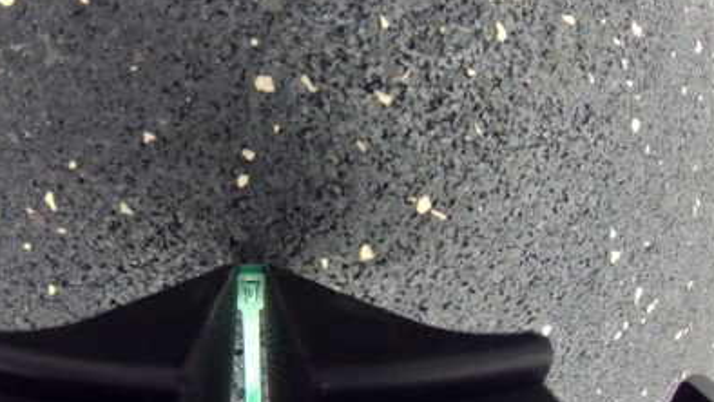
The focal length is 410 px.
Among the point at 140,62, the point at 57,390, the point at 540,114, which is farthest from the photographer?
the point at 540,114

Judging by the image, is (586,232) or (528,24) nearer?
(528,24)

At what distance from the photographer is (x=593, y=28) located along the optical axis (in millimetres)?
120

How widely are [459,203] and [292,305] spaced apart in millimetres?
68

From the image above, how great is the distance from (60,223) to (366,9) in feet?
0.371

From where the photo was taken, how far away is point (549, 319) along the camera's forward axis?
141 millimetres

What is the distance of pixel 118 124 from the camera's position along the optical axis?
10.1cm

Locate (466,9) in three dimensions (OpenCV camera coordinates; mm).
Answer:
(35, -55, 111)

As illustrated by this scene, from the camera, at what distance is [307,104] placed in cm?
10.9

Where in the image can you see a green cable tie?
(252,348)

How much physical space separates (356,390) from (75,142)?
108 mm

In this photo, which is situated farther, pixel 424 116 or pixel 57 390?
pixel 424 116

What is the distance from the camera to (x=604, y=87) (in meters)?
0.125

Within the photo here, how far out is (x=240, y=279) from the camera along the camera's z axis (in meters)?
0.106

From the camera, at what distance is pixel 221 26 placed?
0.100 metres

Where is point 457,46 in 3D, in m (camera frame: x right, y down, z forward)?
(0.031, -0.044, 0.113)

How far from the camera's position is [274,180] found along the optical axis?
112 millimetres
